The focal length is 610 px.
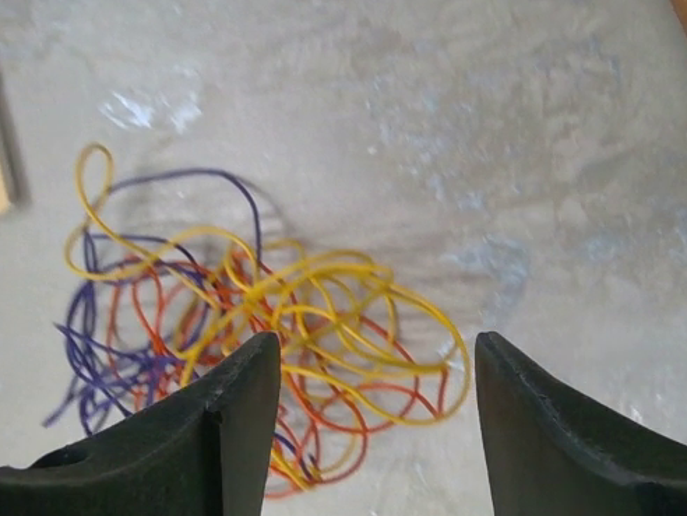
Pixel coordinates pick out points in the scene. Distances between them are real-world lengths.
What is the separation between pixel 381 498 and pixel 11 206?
0.204 meters

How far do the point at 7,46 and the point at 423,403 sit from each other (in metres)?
0.230

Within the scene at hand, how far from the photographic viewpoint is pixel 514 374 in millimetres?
108

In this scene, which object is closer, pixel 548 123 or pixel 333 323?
pixel 548 123

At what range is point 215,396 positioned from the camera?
0.101 meters

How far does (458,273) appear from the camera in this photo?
0.756 feet

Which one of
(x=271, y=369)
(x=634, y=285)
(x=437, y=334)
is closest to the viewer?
(x=271, y=369)

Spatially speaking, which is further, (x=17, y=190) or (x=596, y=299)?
(x=17, y=190)

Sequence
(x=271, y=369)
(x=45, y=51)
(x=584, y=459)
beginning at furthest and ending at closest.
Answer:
(x=45, y=51) → (x=271, y=369) → (x=584, y=459)

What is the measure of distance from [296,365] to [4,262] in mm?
145

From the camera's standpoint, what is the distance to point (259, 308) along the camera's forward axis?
0.823 ft

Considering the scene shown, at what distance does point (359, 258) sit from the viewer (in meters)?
0.240

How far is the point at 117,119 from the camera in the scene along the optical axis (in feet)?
0.850

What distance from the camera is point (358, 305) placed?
24.3 cm

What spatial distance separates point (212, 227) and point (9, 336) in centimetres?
12.1

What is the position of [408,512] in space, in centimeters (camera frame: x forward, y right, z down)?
(25.2, 2.8, 10.8)

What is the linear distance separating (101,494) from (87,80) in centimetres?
24.0

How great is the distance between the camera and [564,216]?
21.6 centimetres

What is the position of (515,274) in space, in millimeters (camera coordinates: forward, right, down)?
(224, 65, 6)

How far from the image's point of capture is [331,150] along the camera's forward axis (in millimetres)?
236

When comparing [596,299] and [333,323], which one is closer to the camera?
[596,299]

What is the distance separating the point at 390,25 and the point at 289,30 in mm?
39

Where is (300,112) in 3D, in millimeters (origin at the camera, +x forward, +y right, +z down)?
(237, -16, -56)
